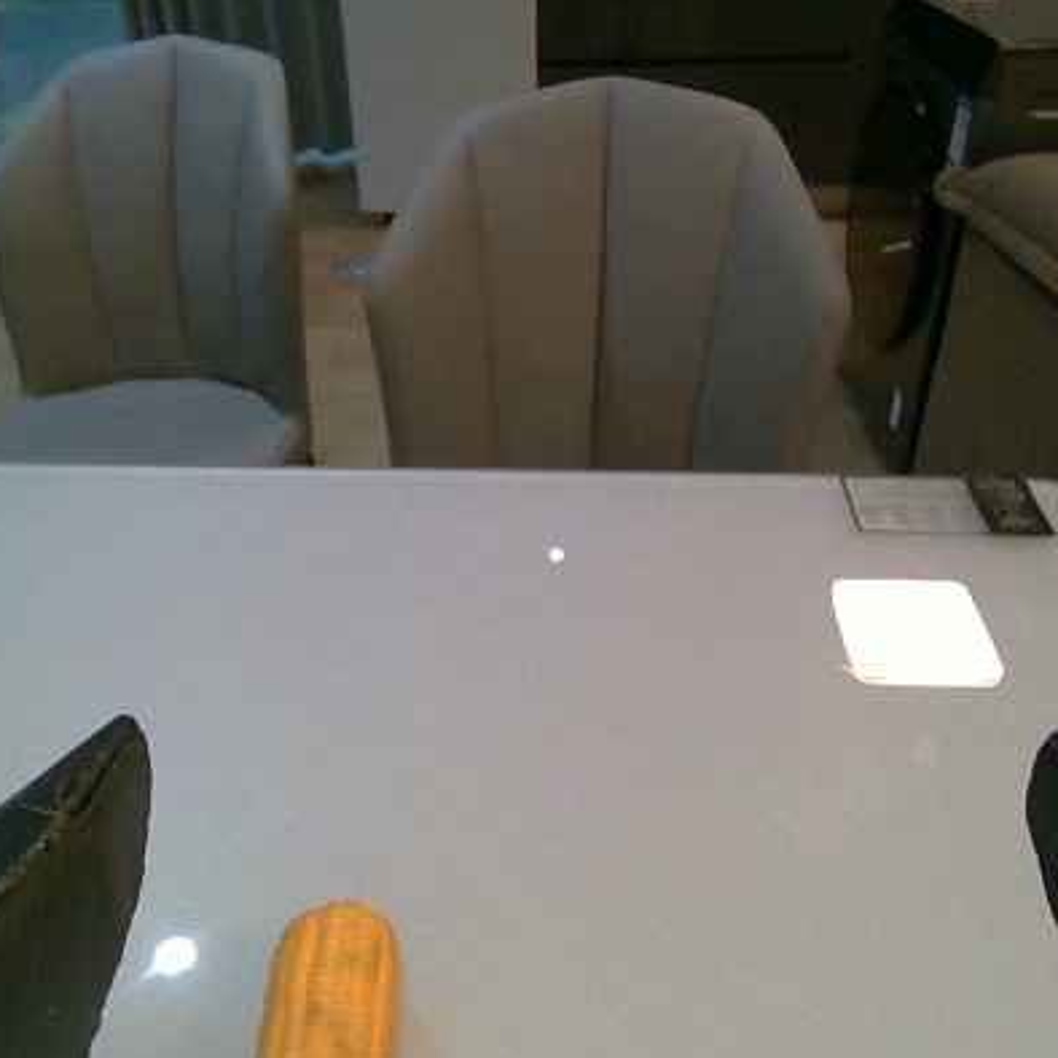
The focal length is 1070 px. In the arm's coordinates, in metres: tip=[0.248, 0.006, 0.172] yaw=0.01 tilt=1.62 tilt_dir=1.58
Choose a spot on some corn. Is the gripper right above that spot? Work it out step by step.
Corn: pixel (323, 1040)
Where the gripper would land: below the picture
Error right in the picture ≈ -0.080 m
Error up in the picture ≈ 0.176 m
Picture right, in the arm's axes = (cos(yaw), sin(yaw)) = (cos(0.01), sin(0.01)) = (1.000, 0.010)
Picture up, in the arm's axes = (-sin(yaw), cos(yaw)) = (-0.010, 1.000)
Move = error right × picture right + error up × picture up = -0.080 × (1.000, 0.010) + 0.176 × (-0.010, 1.000) = (-0.082, 0.175) m
Target = tip + move = (0.248, 0.006) + (-0.082, 0.175) = (0.166, 0.181) m
Distance to move = √((-0.082)² + 0.175²) = 0.193 m
Lined up (within 0.02 m)? 0.193 ≥ 0.02, so no
